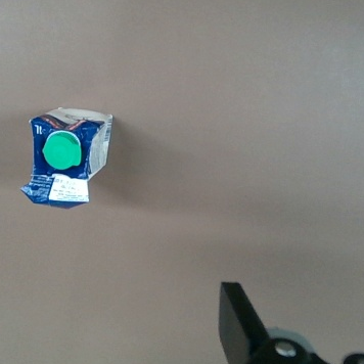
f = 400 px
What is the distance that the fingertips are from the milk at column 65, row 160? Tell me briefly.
From the fingertips, the distance to the milk at column 65, row 160 comes to 202 mm.
